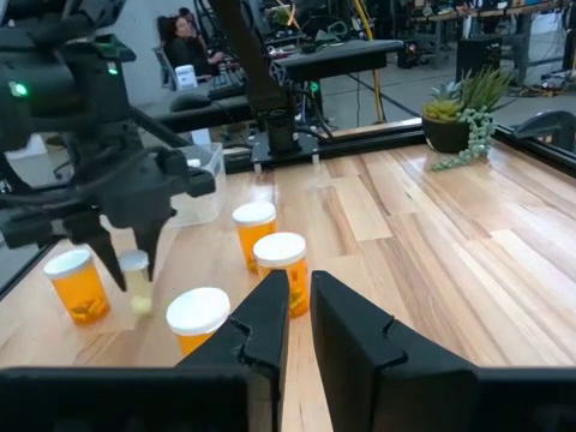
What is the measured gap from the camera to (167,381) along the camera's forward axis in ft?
0.11

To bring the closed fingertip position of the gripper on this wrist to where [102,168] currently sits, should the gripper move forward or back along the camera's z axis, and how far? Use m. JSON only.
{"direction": "forward", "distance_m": 0.192}

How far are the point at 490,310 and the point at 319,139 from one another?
1.682ft

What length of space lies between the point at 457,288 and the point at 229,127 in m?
0.88

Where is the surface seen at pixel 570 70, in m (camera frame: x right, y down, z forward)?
(2.640, -1.365, 3.758)

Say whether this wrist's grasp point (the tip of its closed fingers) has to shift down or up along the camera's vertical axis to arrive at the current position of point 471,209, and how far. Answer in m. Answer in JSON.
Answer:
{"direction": "up", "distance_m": 0.027}

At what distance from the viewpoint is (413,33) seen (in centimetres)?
440.1

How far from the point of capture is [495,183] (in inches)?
21.61

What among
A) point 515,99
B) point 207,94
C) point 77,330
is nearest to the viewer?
point 77,330

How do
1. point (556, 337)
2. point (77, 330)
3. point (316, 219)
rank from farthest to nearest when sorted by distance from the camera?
point (316, 219) > point (77, 330) > point (556, 337)

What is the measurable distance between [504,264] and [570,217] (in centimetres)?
12.7

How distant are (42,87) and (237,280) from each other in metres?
0.26

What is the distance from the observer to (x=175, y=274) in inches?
17.76

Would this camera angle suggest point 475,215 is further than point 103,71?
Yes

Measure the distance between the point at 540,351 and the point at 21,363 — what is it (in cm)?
44.3

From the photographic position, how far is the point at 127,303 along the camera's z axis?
0.41 m

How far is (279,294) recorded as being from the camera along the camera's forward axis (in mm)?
87

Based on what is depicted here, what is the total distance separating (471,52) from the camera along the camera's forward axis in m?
3.93

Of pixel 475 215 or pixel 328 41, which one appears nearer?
pixel 475 215

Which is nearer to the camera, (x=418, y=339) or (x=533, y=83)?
(x=418, y=339)

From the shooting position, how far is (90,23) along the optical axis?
0.873 feet

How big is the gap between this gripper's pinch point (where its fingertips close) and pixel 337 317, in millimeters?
30

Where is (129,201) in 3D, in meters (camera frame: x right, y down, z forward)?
(-0.122, -0.011, 0.290)

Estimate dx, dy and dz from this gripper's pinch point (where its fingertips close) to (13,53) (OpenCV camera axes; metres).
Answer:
(-0.181, -0.124, 0.129)

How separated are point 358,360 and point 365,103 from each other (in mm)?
3099

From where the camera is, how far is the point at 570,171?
53.8 cm

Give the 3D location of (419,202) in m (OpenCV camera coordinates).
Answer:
(0.175, -0.018, 0.529)
